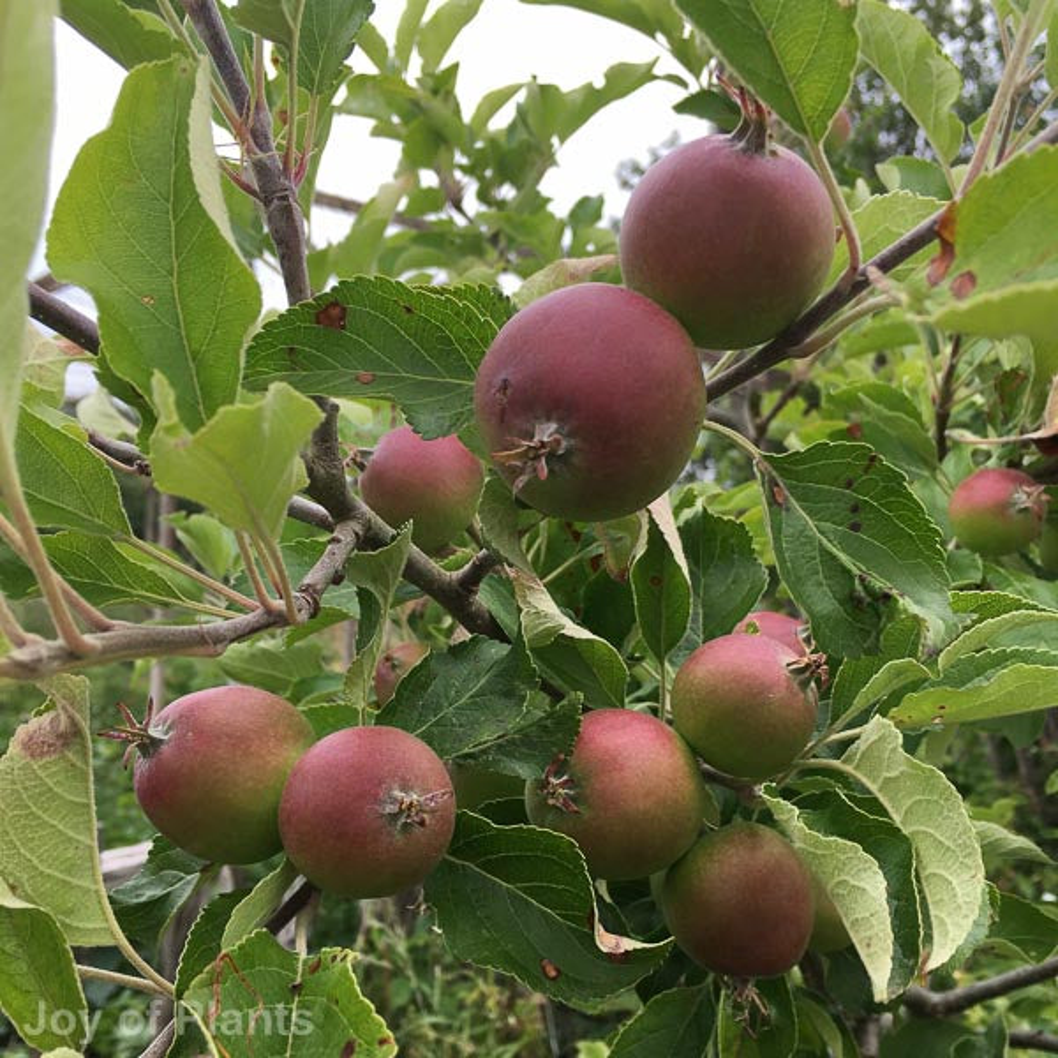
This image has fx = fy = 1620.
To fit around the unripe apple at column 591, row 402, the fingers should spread 4.0 cm.
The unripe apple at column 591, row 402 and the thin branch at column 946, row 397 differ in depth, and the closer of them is the unripe apple.
